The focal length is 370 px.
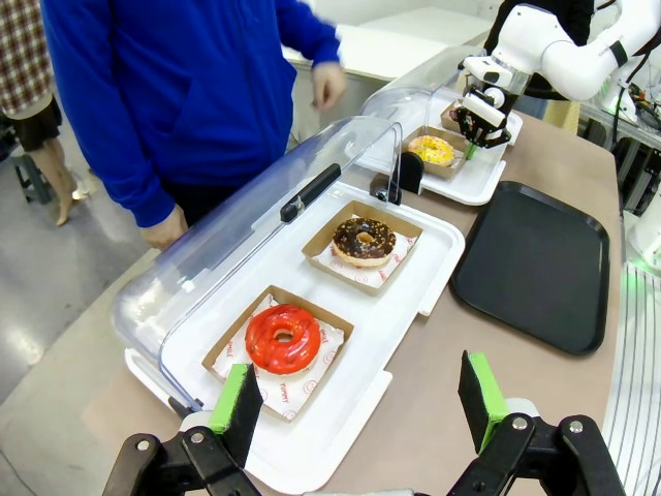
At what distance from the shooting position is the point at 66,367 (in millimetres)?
1409

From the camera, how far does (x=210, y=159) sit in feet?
1.886

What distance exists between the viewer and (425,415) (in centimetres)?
40.4

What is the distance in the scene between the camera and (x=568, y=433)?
79 millimetres

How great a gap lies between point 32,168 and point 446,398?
2.955m

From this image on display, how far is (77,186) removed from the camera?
2239mm

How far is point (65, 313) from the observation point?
1.634 metres

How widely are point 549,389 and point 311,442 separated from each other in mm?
314

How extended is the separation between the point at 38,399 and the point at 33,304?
25.52 inches

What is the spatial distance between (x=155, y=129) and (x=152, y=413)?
39.9 centimetres

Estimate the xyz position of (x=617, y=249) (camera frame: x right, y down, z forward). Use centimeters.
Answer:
(56.3, -0.8, 58.3)

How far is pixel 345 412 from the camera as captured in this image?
405 mm

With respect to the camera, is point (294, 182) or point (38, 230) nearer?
point (294, 182)

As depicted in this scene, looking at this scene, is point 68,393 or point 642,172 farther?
point 642,172

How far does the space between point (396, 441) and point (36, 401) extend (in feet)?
5.799

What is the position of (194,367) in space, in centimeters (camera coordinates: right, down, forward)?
(-17.3, 14.5, 44.2)

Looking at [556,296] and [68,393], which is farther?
[68,393]

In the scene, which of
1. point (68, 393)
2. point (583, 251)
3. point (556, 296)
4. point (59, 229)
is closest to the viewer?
point (556, 296)

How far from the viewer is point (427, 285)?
52.8 centimetres

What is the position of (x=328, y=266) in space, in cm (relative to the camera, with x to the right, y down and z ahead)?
(-0.2, 1.8, 54.9)

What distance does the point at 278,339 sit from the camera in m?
0.451

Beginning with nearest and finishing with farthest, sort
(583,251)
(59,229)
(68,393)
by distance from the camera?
(583,251) < (68,393) < (59,229)

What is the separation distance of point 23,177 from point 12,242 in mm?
794
